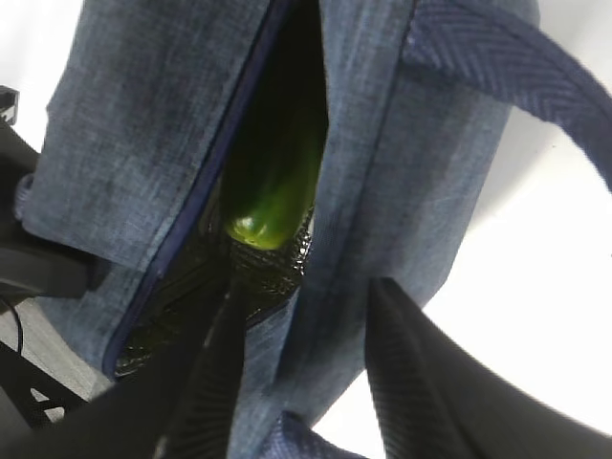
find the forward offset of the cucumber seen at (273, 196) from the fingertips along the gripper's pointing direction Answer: about 9.9 cm
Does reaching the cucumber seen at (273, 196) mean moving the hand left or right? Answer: left
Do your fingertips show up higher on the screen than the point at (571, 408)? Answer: yes
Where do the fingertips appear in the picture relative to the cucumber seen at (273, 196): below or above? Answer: below
